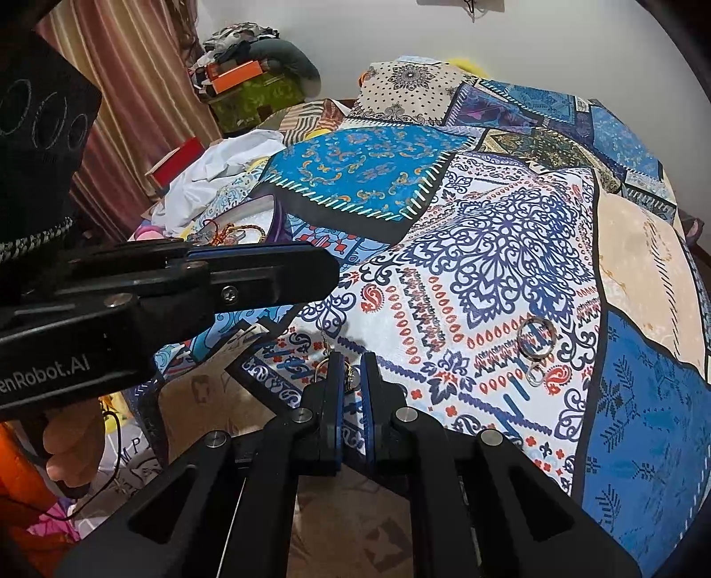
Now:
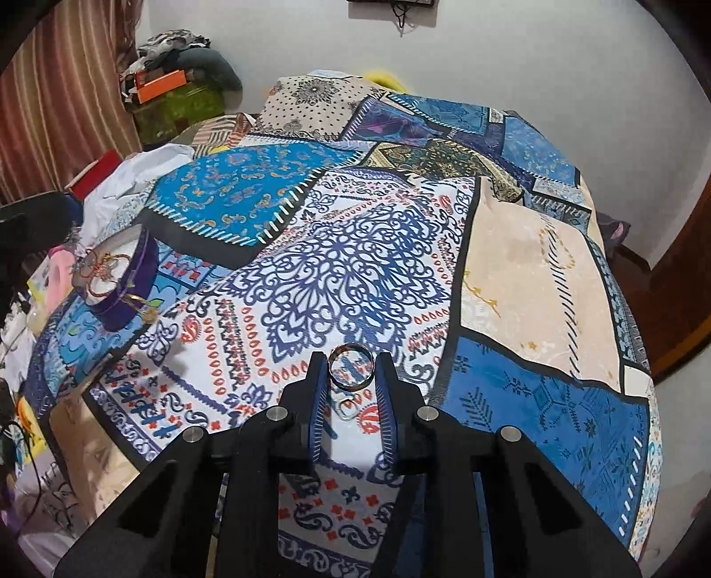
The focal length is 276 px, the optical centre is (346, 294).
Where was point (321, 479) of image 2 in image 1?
[522, 437]
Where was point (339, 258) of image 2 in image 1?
[511, 234]
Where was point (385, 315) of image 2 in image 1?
[556, 287]
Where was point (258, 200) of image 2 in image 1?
[395, 177]
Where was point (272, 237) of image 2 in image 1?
[417, 213]
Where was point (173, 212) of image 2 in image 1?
[300, 186]
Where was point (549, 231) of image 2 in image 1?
[650, 224]
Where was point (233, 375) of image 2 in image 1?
[426, 343]
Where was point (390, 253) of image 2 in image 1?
[548, 233]
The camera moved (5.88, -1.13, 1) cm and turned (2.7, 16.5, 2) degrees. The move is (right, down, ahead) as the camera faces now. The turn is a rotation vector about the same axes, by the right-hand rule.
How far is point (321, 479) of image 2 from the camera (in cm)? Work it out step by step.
Same point in image 1: (522, 437)
Lens distortion: too large to triangulate
Depth ≈ 9.1 cm
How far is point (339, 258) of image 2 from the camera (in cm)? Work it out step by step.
Same point in image 1: (511, 234)
Lens distortion: too large to triangulate
Depth ≈ 15.8 cm
